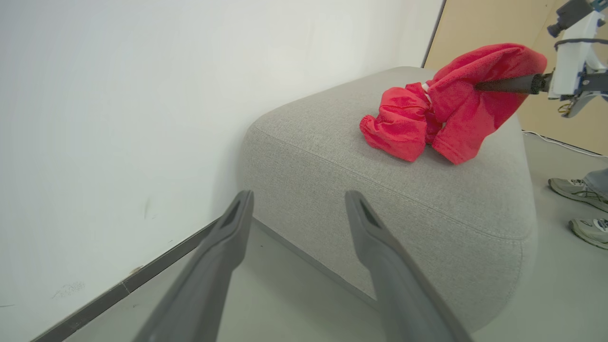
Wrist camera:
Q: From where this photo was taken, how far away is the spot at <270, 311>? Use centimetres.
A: 46.7 cm
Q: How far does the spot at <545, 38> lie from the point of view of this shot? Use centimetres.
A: 117.5 cm
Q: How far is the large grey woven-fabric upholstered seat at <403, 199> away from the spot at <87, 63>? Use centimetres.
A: 45.1 cm
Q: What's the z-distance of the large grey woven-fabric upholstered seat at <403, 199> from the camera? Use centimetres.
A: 32.3 cm
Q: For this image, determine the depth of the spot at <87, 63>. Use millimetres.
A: 272 mm
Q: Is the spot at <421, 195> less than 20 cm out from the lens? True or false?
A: False
